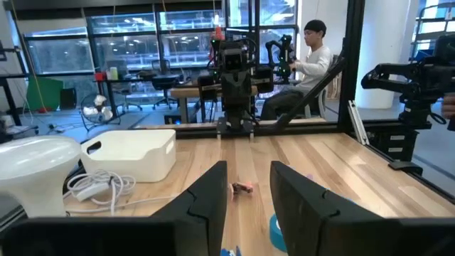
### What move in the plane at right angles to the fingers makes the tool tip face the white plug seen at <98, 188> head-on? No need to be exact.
10 in to the left and 8 in down

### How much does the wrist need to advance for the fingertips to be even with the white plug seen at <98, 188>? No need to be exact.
Approx. 11 in

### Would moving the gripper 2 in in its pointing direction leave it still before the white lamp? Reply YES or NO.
YES

